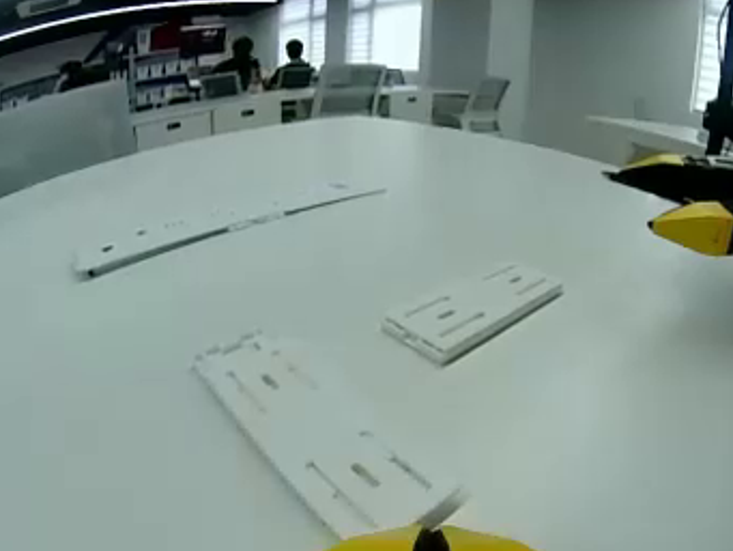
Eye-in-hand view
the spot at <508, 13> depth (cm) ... 362.8
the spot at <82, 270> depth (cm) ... 31.0
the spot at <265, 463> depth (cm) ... 14.8
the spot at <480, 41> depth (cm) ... 370.3
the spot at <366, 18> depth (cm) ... 546.1
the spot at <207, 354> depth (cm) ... 20.9
